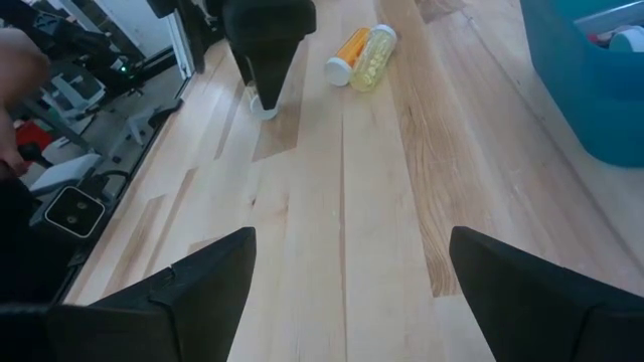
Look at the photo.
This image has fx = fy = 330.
The yellow-green bottle seen at x=369, y=66: how do the jaws need to move on all three axes to get there?
Right: 3.0 cm, then up: 5.0 cm, then forward: 20.8 cm.

I need to center on the teal basket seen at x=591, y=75. Shift left or right?
Right.

What forward distance along the approach axis separates the fingertips from the teal basket?
3.3 cm.

Looking through the wrist camera, do I go up or down to face the orange bottle seen at x=338, y=68 head-on?
Up.

Suppose you drive the end effector forward by 16 cm. Would you still come up short of the orange bottle seen at x=338, y=68? Reply YES or NO.
YES.

wrist camera: gripper needs up or down to point at the teal basket?
Up.

